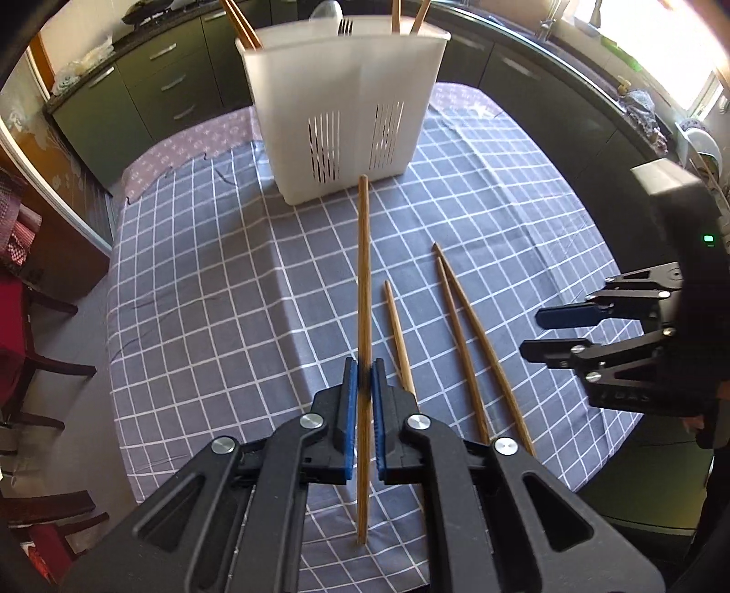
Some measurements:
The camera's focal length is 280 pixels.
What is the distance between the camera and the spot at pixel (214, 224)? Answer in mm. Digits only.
237
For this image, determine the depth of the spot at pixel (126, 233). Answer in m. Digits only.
0.230
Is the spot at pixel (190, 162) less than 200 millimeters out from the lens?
no
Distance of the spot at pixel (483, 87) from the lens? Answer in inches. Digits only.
23.9
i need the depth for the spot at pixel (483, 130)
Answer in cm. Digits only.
31.6
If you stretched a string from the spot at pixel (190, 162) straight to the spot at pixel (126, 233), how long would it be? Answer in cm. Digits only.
11.6
